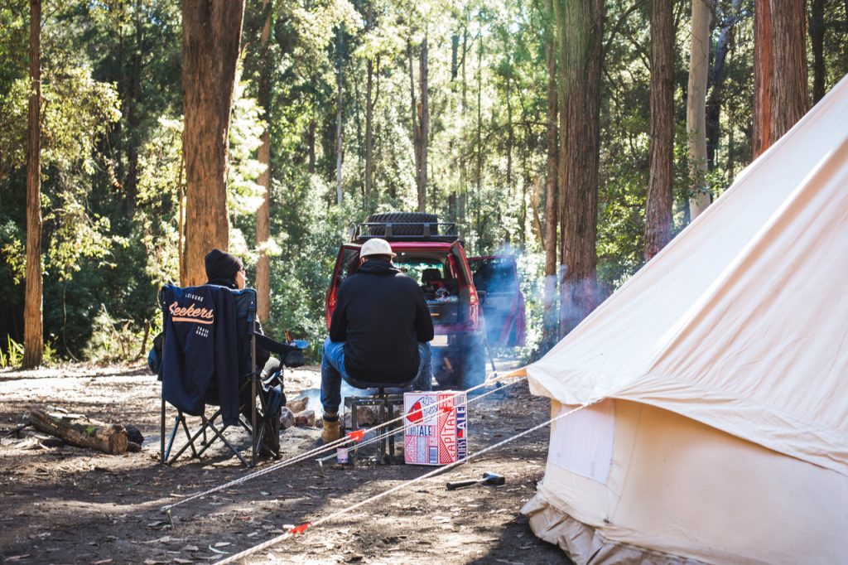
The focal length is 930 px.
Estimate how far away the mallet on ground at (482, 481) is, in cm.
588.3
